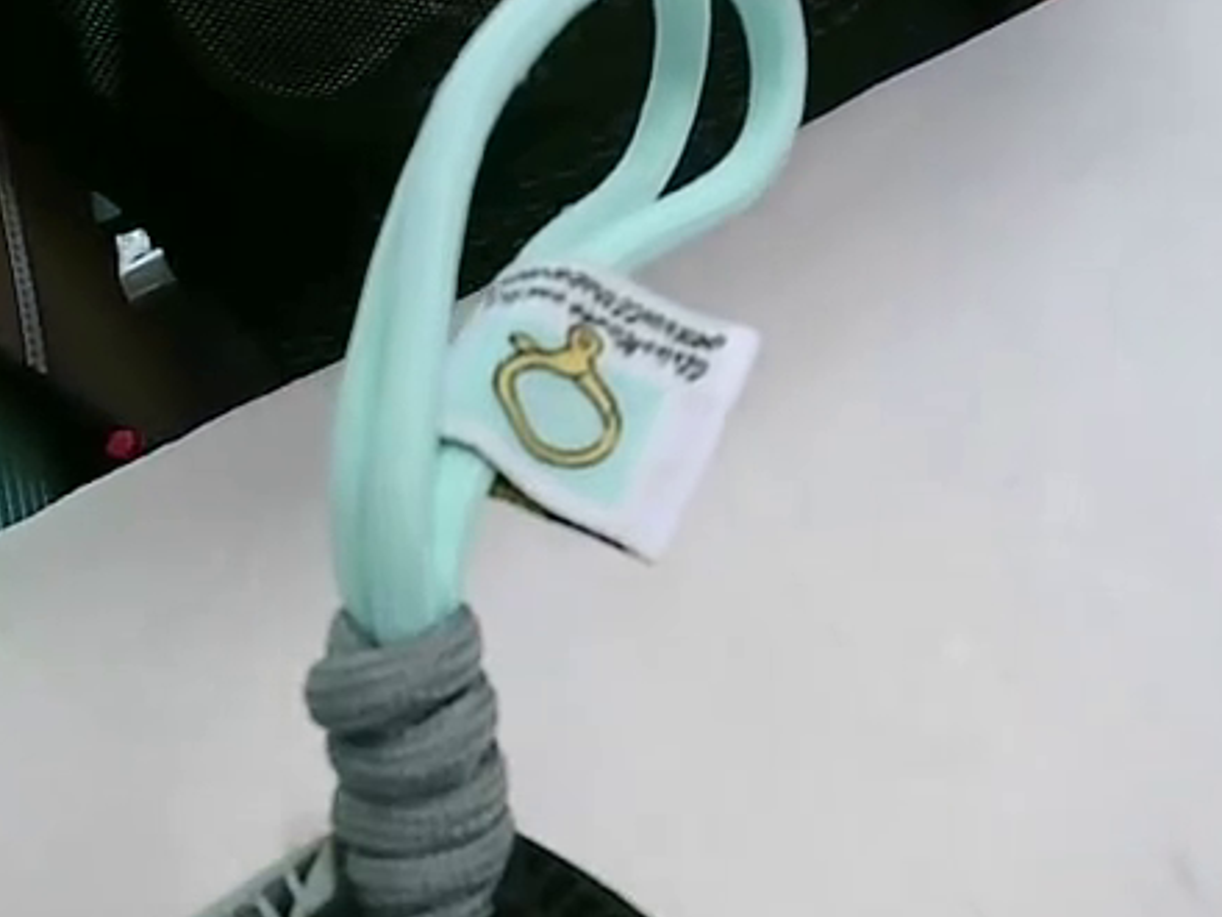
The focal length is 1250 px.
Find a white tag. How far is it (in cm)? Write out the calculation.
Pixel: (590, 387)
Edges: (535, 499), (635, 285)
Size in pixels = sqrt((635 - 535)**2 + (499 - 285)**2) = 236 px
Actual size ~ 2.4 cm
Distance = focal length * actual size / size in pixels = 1250 * 2.4 / 236 = 12.7 cm
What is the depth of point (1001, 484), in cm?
34.2
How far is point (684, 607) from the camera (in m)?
0.36
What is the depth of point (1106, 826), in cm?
30.5
